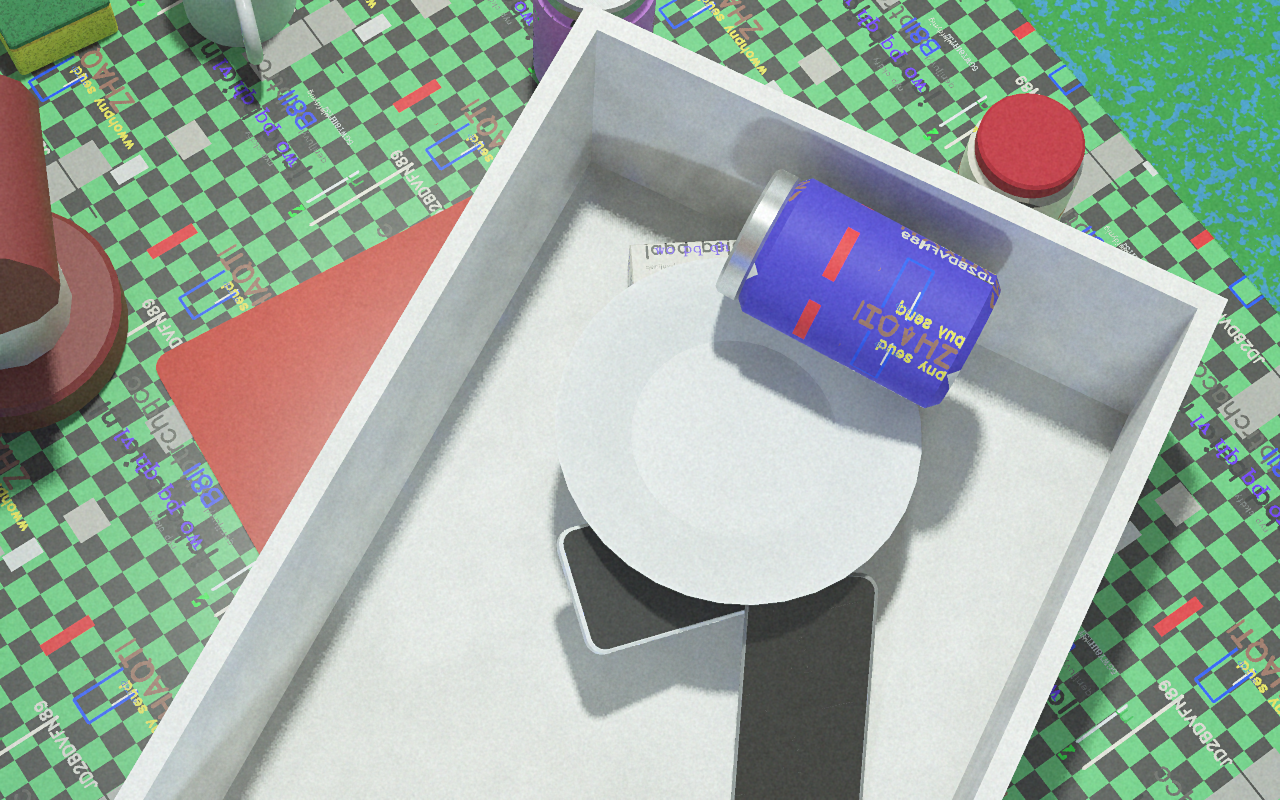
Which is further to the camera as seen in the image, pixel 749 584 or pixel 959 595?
pixel 959 595

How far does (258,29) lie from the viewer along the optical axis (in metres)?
1.546

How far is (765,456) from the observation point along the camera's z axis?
54.93 inches

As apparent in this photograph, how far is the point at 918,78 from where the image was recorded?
61.89 inches

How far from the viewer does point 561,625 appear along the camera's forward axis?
1.425 metres

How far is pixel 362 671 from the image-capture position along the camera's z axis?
141.0cm

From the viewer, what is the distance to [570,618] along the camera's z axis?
1.427m

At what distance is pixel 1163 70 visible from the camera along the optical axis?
2.285 metres

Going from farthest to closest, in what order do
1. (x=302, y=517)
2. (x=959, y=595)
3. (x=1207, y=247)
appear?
(x=1207, y=247)
(x=959, y=595)
(x=302, y=517)

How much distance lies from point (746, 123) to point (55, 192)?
0.449 m

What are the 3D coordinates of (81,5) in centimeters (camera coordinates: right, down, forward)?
(-35.3, -25.0, 152.1)

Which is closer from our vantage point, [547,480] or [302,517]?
[302,517]

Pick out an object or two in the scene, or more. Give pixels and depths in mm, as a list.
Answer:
- plate (728,445): 1395 mm

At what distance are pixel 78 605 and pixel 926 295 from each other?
53.0 centimetres

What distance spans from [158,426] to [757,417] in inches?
14.44

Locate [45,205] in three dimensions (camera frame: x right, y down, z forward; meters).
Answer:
(-0.325, -0.106, 1.314)

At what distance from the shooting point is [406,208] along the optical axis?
152.3 cm

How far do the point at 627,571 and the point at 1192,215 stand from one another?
0.457 metres
